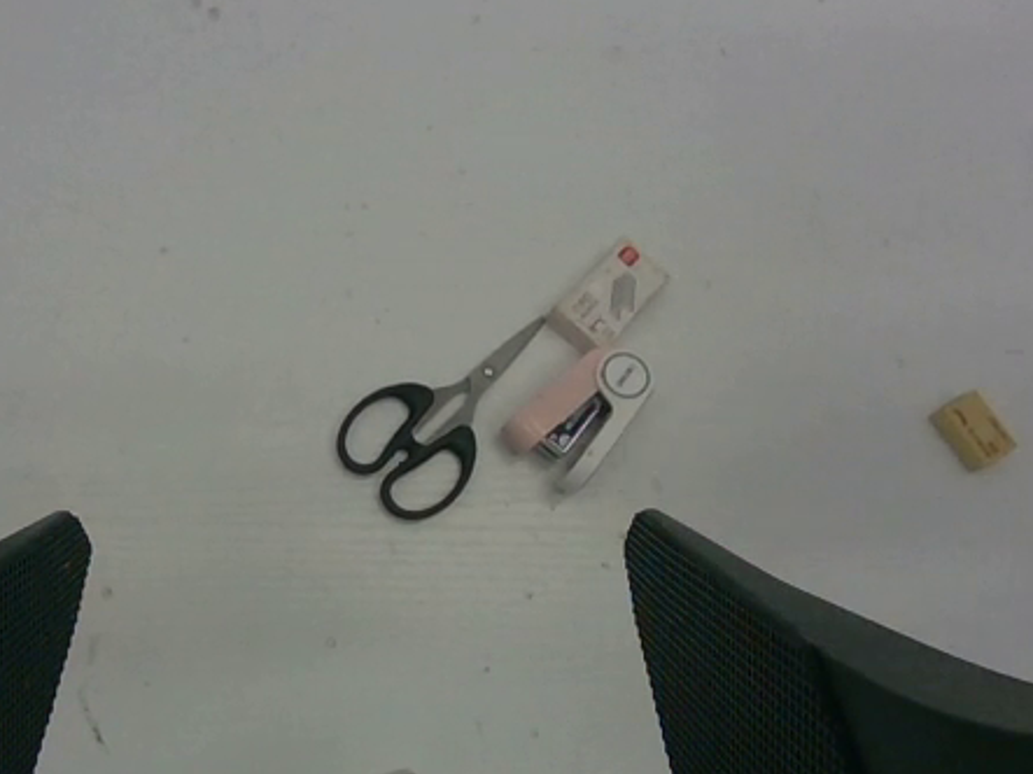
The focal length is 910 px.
### Determine the physical width of the pink stapler @ (574, 423). Answer in centimeters. A rough figure will do. Don't use digits.
Four centimetres

### If you measured the pink stapler @ (574, 423) with a tape, what would you get along its longest side (centimeters)? A rough figure will do. Don't use digits.
Six centimetres

### I'd like the distance from the camera to the tan eraser @ (968, 423). Answer in centimeters. A rough figure will do. Don't use digits.
Forty-two centimetres

### Estimate the distance between the camera and the scissors @ (455, 437). Answer in centimeters. A rough figure will do. Don't use digits.
Forty centimetres

### Could you estimate how far the pink stapler @ (574, 423) is from the camera (centimeters)? A rough figure will do. Don't use digits.
Thirty-nine centimetres

